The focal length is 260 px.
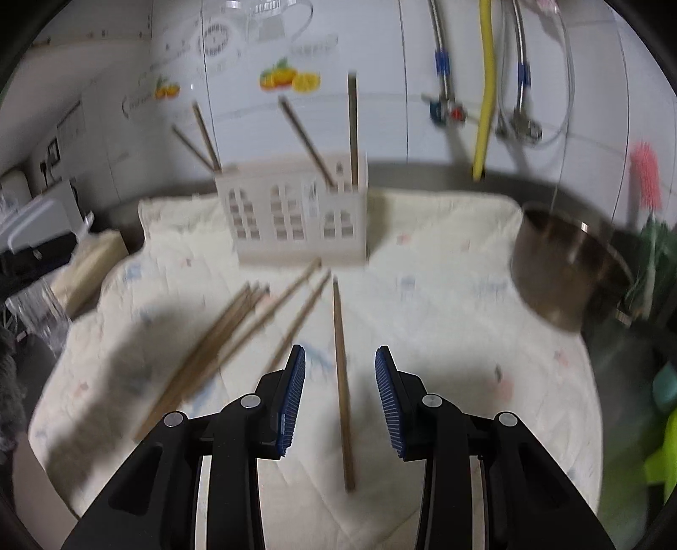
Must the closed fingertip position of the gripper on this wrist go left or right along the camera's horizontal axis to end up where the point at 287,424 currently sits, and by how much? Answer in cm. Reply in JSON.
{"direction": "left", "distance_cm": 1.8}

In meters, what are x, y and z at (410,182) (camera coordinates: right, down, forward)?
(0.118, -0.170, 0.387)

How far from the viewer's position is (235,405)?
0.242ft

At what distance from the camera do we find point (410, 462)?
6.05 inches

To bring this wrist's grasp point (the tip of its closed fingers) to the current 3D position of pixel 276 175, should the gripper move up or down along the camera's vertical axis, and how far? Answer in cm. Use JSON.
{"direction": "up", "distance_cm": 16.4}

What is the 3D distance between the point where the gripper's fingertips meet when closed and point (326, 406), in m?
0.09

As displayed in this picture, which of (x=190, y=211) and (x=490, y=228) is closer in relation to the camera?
(x=490, y=228)

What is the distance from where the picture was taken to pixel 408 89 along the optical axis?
1.006ft

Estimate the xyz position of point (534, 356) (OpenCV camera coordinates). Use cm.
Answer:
(20.5, 7.1, 20.7)

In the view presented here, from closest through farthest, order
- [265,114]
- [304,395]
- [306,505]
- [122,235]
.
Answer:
[306,505] → [304,395] → [265,114] → [122,235]

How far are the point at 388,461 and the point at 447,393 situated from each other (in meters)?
0.08

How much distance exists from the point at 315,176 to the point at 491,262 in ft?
0.91

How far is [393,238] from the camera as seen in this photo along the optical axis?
398 millimetres

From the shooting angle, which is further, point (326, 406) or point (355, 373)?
point (355, 373)

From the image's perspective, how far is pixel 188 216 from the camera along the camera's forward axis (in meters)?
0.42

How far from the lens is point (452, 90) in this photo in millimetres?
272

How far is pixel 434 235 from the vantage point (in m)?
0.39

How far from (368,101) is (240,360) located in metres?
0.40

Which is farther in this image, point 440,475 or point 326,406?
point 326,406

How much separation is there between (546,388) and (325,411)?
21.1cm

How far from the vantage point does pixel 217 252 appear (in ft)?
1.35

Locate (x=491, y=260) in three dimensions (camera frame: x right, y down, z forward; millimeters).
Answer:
(233, -41, 342)

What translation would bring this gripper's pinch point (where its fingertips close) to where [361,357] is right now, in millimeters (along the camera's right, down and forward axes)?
(21, 28, 106)

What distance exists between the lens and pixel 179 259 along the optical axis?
401 millimetres

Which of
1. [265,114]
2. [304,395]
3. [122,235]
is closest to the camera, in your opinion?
[304,395]

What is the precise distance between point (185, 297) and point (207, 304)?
0.05m

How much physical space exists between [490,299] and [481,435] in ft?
0.86
